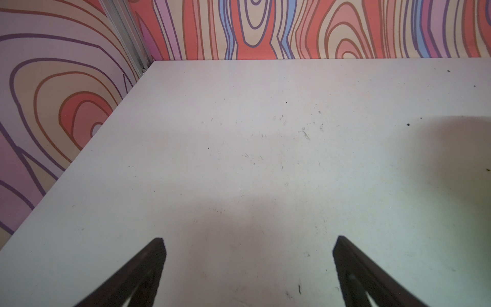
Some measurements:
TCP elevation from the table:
2.7 in.
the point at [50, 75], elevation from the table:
2.2 in.
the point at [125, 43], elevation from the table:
1.3 in.
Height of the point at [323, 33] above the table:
1.2 in.
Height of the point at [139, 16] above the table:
2.7 in.
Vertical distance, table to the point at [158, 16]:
2.7 in.
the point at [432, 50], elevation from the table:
0.0 in.
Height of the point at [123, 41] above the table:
1.5 in.
